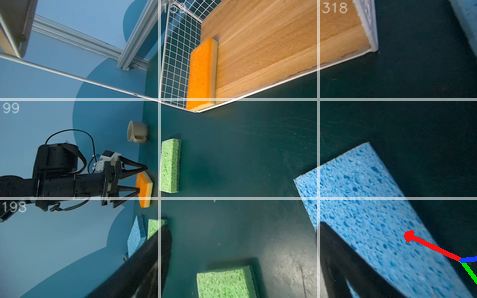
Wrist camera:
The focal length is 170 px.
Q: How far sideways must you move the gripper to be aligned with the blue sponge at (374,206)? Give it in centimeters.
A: right 10.6 centimetres
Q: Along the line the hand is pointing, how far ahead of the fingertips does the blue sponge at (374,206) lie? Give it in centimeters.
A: around 3.1 centimetres
